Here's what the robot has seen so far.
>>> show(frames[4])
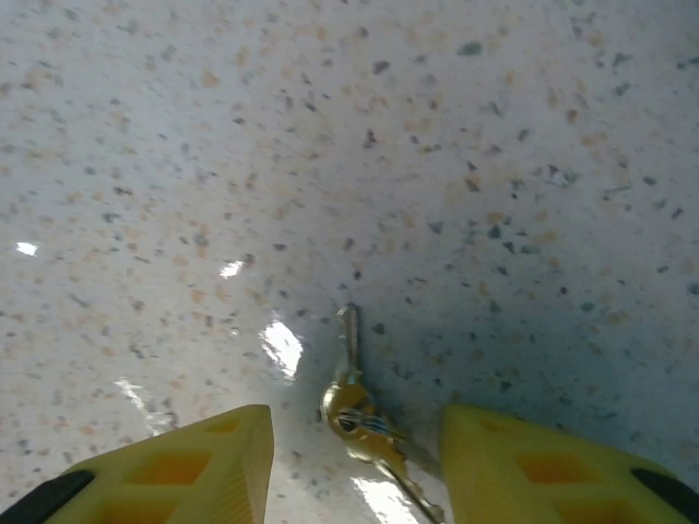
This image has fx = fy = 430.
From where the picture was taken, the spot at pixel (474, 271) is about 0.089 metres away.
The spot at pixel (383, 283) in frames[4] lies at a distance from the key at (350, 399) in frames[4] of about 0.027 metres.
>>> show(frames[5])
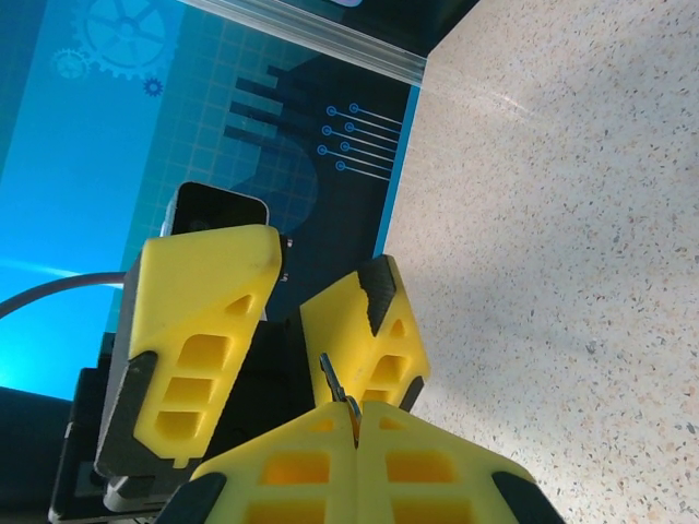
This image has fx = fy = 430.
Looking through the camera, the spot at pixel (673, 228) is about 0.239 metres away.
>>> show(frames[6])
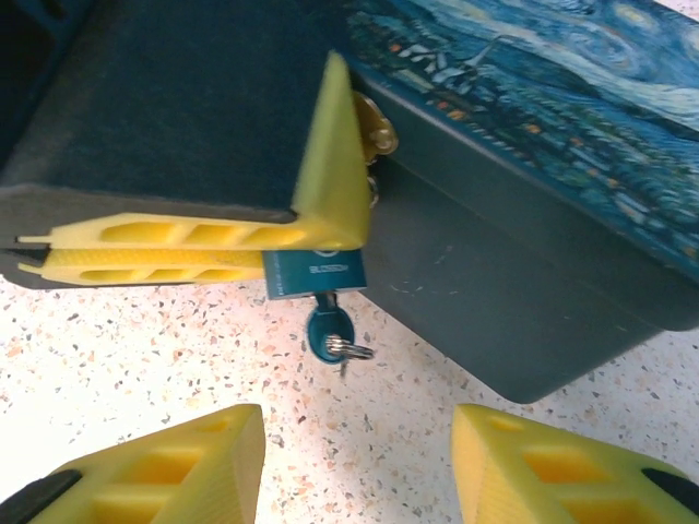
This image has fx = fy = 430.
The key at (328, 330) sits 0.096 metres from the camera.
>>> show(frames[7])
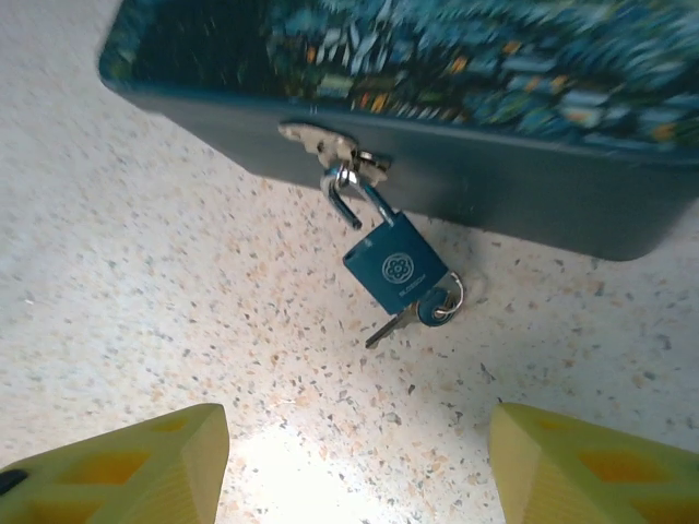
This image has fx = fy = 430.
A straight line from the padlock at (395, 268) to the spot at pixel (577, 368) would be 0.063 metres long.
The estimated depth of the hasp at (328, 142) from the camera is 0.108 metres.
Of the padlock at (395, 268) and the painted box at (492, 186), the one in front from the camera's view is the painted box.
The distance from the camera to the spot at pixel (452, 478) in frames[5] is 0.066 metres.
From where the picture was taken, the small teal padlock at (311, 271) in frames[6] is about 0.094 metres away.
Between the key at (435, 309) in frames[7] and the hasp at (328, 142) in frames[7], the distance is 0.067 metres.
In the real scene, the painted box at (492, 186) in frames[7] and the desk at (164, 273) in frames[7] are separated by 0.164 metres, point to point.
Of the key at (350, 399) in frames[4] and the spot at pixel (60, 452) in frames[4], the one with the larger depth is the spot at pixel (60, 452) in frames[4].
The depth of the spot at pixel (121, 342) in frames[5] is 0.104 metres.
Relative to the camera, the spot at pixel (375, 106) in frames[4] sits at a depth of 0.093 metres.
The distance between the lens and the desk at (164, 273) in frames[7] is 0.207 metres.
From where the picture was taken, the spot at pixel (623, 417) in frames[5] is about 0.241 metres away.
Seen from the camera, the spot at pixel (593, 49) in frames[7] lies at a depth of 0.074 metres.
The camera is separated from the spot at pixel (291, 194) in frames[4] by 0.100 metres.
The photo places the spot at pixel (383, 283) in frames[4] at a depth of 0.095 metres.
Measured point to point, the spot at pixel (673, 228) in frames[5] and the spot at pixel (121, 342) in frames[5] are 0.277 metres apart.
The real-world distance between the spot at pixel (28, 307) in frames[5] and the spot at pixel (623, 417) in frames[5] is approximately 0.771 metres.
